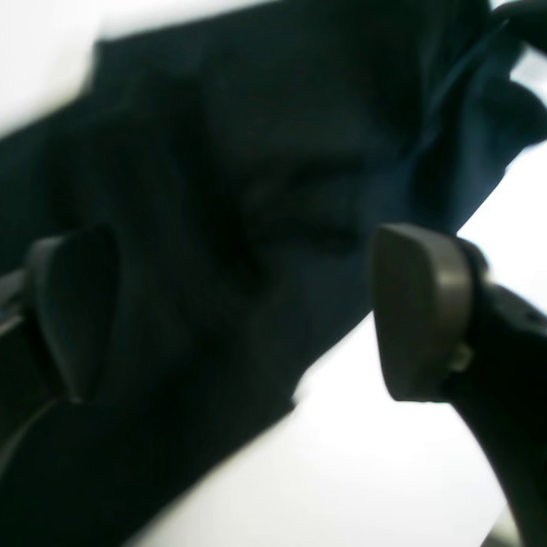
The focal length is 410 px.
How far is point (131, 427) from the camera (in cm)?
17.5
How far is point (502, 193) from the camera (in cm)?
24.8
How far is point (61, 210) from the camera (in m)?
0.158
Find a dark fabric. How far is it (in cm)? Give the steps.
Location: (282, 124)
Edges: (63, 109), (273, 422)
Span in the image = sqrt((273 - 63)^2 + (422 - 109)^2) = 377 px
Real span ≈ 16.7 cm
Depth = focal length * real span / span in the image = 410 * 16.7 / 377 = 18.2 cm
